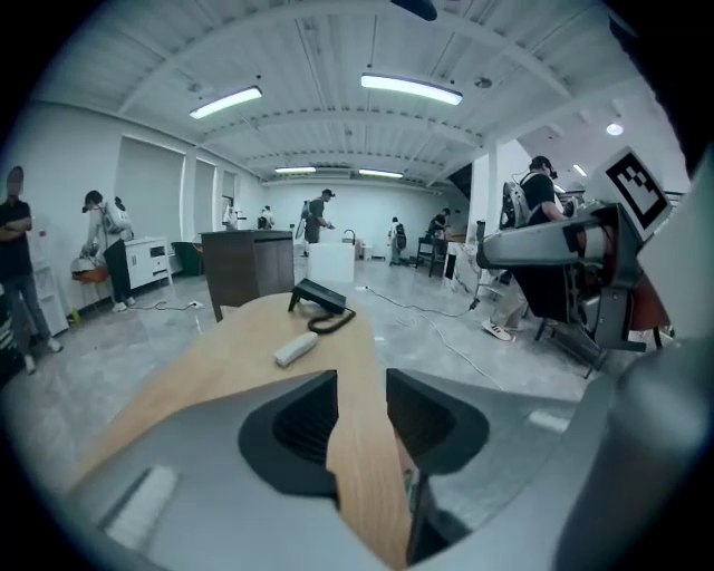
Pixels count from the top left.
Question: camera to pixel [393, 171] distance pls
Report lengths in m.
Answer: around 3.95 metres

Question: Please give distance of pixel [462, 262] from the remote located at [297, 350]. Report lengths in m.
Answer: around 2.85 metres

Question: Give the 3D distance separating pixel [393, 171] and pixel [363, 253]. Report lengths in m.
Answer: around 2.54 metres

